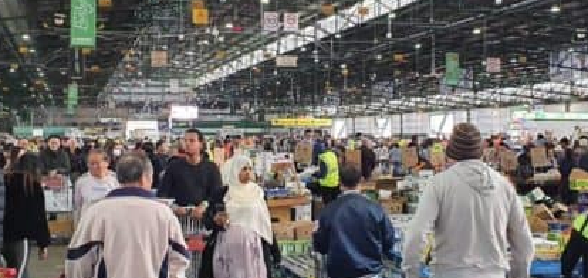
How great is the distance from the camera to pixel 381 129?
78.7 m

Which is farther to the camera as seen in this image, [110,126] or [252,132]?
[110,126]

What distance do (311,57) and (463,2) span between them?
582 inches

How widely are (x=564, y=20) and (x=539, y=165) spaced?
14.0 metres

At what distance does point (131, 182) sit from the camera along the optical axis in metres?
4.82

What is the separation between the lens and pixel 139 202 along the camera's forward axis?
472 centimetres

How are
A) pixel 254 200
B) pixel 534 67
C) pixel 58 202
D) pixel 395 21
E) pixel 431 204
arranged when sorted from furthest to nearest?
pixel 534 67 → pixel 395 21 → pixel 58 202 → pixel 254 200 → pixel 431 204

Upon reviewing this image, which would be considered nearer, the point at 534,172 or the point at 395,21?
the point at 534,172

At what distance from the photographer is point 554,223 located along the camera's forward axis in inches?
441

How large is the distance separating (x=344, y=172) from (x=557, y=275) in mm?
2523

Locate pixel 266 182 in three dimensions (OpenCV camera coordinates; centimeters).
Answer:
(-51, 81, 1814)

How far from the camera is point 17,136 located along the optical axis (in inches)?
1964

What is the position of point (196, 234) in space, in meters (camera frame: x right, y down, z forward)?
(-0.85, 0.84, 8.56)

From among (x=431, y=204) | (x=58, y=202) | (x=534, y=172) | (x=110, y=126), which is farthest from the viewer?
(x=110, y=126)

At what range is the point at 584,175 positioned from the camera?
1635cm

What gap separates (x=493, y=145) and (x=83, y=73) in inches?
1192

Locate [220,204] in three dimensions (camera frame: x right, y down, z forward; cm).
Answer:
(-58, 53, 780)

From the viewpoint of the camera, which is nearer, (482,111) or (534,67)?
(534,67)

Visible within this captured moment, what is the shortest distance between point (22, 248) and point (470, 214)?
225 inches

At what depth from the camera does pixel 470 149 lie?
496cm

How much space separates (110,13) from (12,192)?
27.3 m

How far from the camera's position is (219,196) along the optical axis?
8.28m

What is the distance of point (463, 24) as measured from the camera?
30808 mm
